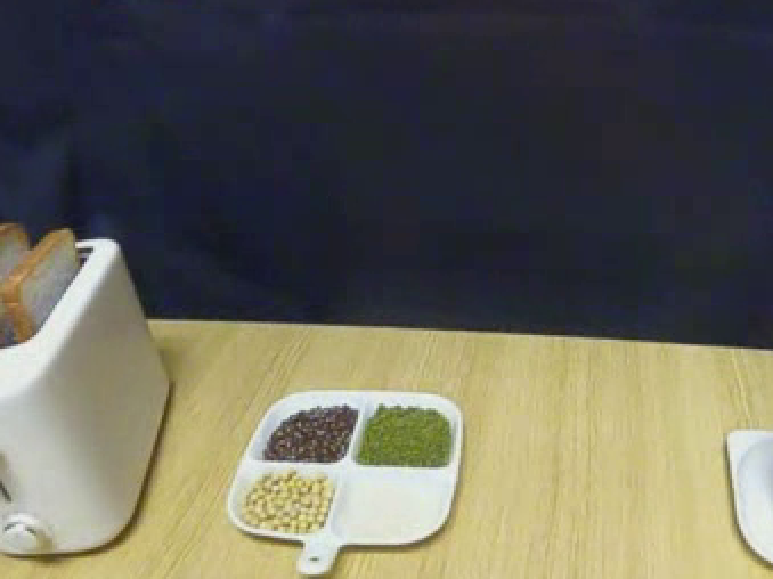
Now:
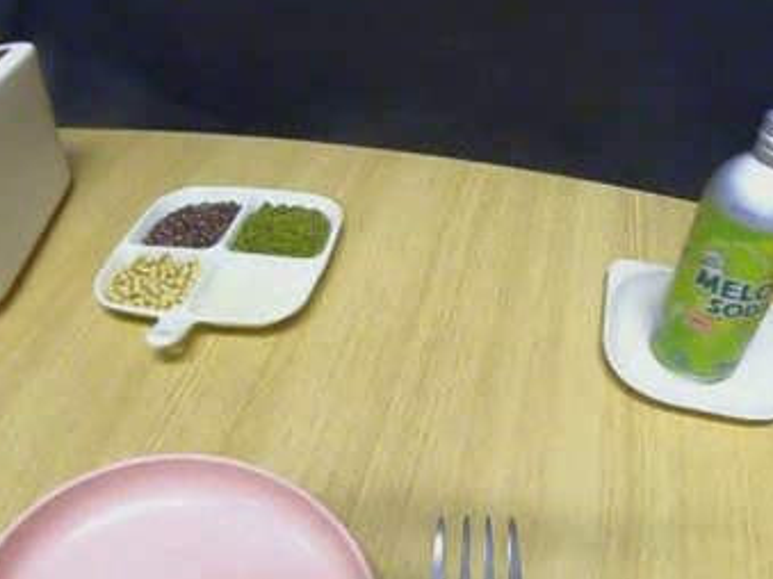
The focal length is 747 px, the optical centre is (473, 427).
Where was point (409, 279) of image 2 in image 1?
[537, 474]
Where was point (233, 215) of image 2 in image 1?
[351, 421]
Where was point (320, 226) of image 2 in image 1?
[442, 429]
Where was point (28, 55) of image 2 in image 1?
[113, 256]
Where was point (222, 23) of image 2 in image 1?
[290, 202]
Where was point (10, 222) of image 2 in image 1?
[123, 439]
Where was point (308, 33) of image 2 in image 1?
[380, 208]
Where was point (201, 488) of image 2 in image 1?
out of view
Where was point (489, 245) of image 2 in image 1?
[607, 425]
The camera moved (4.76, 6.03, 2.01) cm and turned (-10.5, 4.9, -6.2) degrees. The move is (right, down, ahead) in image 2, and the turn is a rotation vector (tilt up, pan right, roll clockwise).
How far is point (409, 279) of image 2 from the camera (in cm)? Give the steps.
Match in image 1: (537, 474)
Lens distortion: too large to triangulate
Estimated depth ≈ 50.6 cm
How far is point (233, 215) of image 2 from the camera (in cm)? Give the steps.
Match in image 1: (351, 421)
Lens distortion: too large to triangulate
Estimated depth ≈ 52.0 cm
